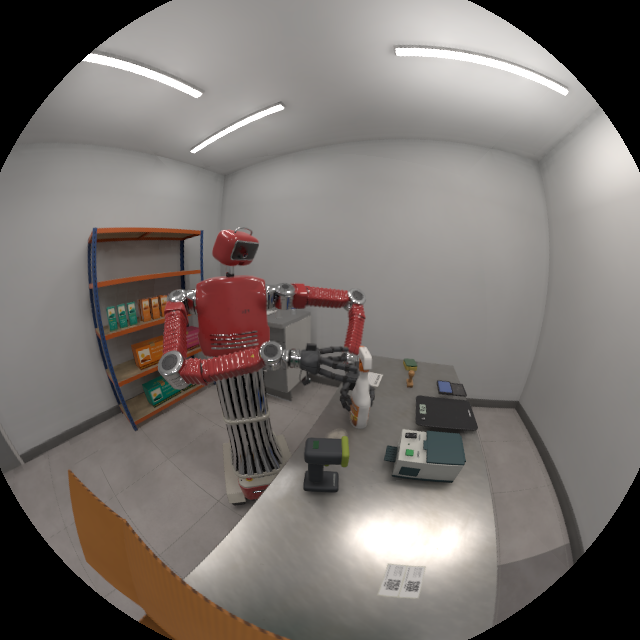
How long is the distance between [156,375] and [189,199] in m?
2.183

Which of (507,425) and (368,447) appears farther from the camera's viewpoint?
(507,425)

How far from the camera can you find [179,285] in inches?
85.13

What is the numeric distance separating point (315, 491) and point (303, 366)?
35.3 centimetres

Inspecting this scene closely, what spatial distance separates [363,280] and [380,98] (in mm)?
1722

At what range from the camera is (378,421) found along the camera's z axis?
0.681m

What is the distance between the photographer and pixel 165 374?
0.499 m

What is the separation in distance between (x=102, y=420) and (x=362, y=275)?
10.396 feet

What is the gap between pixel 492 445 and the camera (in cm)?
120.4

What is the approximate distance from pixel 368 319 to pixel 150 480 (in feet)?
7.921

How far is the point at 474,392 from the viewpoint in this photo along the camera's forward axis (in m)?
1.786

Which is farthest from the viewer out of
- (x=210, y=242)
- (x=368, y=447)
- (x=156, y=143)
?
(x=210, y=242)

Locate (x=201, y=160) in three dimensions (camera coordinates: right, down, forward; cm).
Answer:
(-146.5, -197.1, 181.2)

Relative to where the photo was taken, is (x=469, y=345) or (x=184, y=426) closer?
(x=184, y=426)

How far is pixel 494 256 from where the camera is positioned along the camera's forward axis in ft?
4.801

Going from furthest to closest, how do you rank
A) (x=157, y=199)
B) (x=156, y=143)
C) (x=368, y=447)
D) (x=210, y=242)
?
1. (x=210, y=242)
2. (x=157, y=199)
3. (x=156, y=143)
4. (x=368, y=447)

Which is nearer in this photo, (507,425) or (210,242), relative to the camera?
(507,425)

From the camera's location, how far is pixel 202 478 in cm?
104.0

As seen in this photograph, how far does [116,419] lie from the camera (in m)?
1.299

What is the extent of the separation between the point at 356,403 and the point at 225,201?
3.057 m

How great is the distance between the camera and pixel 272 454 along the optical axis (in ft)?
3.394

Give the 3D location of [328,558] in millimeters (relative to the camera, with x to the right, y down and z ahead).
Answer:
(17, 473, 227)

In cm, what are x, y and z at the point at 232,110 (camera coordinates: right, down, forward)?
(-74.0, -177.1, 105.4)
